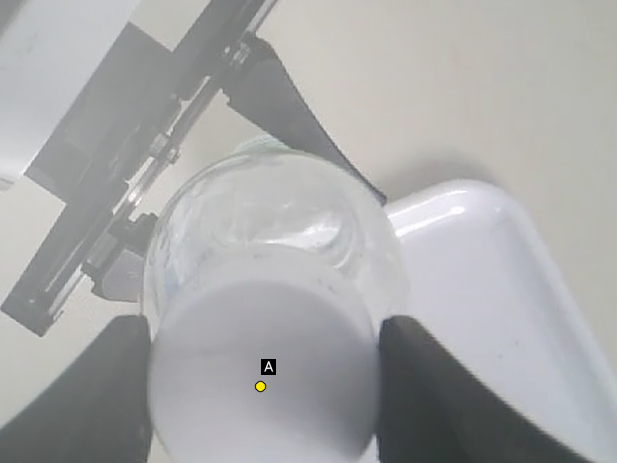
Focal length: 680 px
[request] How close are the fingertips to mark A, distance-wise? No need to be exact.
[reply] about 2 cm
